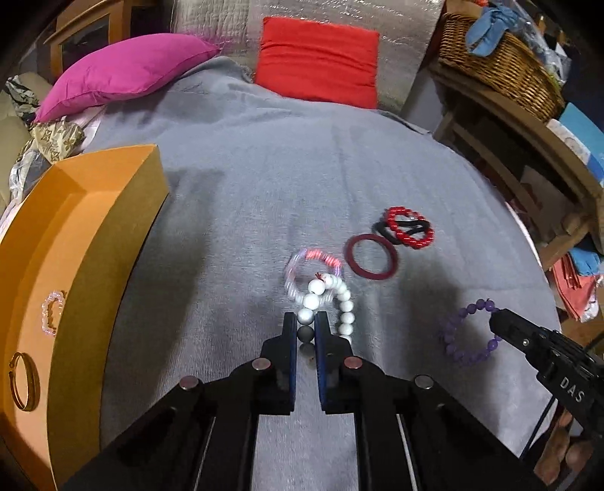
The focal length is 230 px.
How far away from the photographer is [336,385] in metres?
0.070

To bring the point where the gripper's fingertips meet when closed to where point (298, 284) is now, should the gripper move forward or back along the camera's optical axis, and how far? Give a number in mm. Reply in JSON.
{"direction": "forward", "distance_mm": 53}

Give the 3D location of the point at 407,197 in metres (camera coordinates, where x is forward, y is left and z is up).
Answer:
(0.283, -0.143, 0.084)

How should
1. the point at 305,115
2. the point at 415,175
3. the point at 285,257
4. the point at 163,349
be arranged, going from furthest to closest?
the point at 305,115 > the point at 415,175 > the point at 285,257 > the point at 163,349

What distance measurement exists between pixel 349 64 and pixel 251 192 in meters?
0.664

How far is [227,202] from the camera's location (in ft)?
0.738

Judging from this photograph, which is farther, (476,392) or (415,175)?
(415,175)

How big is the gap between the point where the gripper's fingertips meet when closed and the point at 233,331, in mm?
58

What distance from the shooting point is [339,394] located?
0.218 ft

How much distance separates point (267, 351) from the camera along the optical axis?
8.8 centimetres

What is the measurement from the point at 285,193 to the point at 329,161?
100 millimetres

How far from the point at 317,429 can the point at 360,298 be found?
108mm

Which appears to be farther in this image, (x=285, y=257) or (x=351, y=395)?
(x=285, y=257)

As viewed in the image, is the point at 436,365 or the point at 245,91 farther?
the point at 245,91

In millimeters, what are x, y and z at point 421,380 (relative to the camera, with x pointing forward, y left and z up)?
(63, -40, -41)

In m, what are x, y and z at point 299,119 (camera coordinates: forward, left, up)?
(0.385, 0.004, 0.268)

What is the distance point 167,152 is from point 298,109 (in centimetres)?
28.4

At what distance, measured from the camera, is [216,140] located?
303mm

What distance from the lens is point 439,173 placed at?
14.30 inches

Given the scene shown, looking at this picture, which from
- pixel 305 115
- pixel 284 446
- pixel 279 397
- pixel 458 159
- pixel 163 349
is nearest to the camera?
pixel 279 397

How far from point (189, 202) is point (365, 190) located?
0.206 m

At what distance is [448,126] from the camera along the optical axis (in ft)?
2.559

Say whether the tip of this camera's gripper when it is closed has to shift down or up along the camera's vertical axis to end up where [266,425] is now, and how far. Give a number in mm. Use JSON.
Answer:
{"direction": "down", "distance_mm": 73}

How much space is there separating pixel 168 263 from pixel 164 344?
2.84 inches

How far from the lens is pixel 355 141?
358mm

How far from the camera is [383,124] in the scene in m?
0.473

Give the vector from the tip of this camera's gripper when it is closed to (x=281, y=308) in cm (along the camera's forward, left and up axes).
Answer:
(4.2, 1.5, -0.2)
